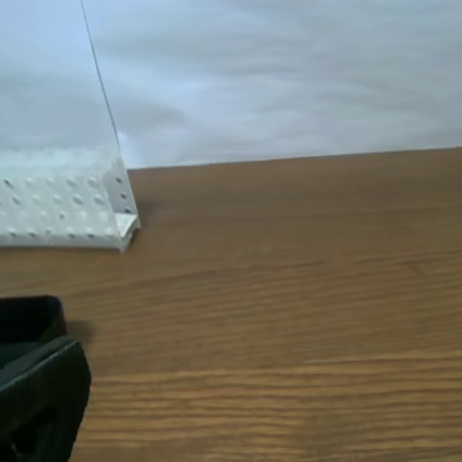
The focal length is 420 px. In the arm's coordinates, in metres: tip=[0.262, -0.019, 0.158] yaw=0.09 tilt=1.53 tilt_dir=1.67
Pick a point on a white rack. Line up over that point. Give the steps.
White rack: at (32, 198)
Going straight down, the gripper lands: below the picture
Gap right in the picture ≈ -0.282 m
Gap up in the picture ≈ 0.319 m
Picture right, in the arm's axes = (cos(yaw), sin(yaw)) = (cos(0.09), sin(0.09)) = (0.996, 0.090)
Picture up, in the arm's axes = (-sin(yaw), cos(yaw)) = (-0.090, 0.996)
Move = gap right × picture right + gap up × picture up = -0.282 × (0.996, 0.090) + 0.319 × (-0.090, 0.996) = (-0.310, 0.292) m
New position = tip + move = (0.262, -0.019) + (-0.310, 0.292) = (-0.048, 0.273) m
Distance to move = √((-0.310)² + 0.292²) = 0.426 m
Lined up before moving (within 0.02 m)? 0.426 ≥ 0.02, so no
